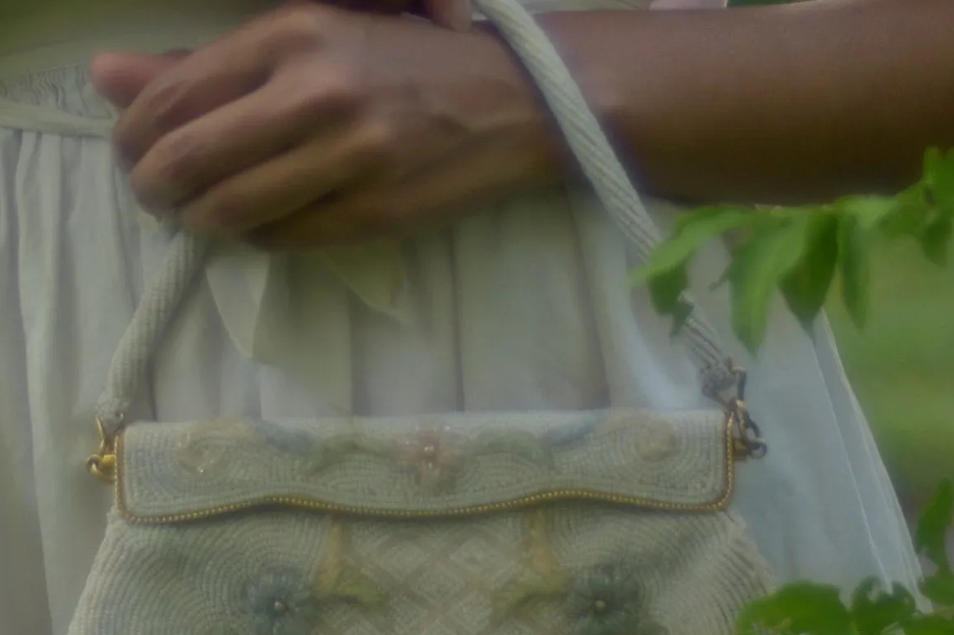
Operator: need distance the handbag's corded strap at pixel (581,150) to the beaded purse flap at pixel (428,464)
Reply in plain English.
Robot: Close to 0.3 ft.
Operator: Could you work out the distance between the gathered waistband at pixel (130,17) and the surface at (500,349)? Reply in plain English.
Robot: My estimate is 0.5 ft.
Operator: How far from the camera would you say the beaded purse flap at pixel (428,464) is? Reply in plain English.
Robot: I'd say 3.9 ft.
Operator: I need the actual distance from the surface at (618,379) to the surface at (299,149), not the on-screen one. Reply in plain English.
Robot: Just about 0.4 ft.
Operator: Depth reading at the surface at (500,349)? Reply in plain English.
Robot: 4.0 ft from the camera.
Operator: What's the camera's distance to the gathered waistband at pixel (130,17)? Reply in plain English.
Robot: Depth: 4.0 ft.
